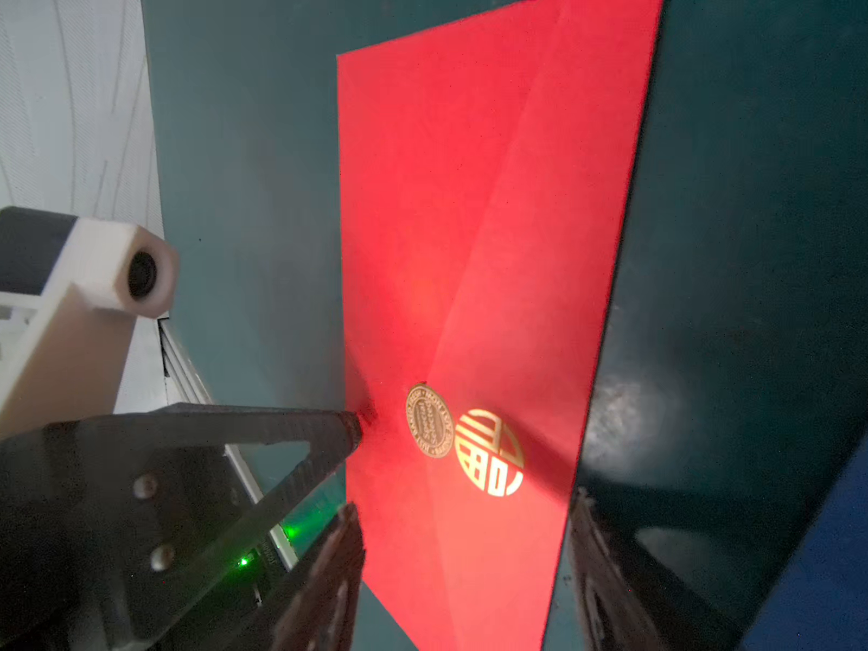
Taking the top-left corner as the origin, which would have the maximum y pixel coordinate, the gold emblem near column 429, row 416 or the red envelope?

the gold emblem

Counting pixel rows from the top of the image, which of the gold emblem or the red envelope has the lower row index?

the red envelope

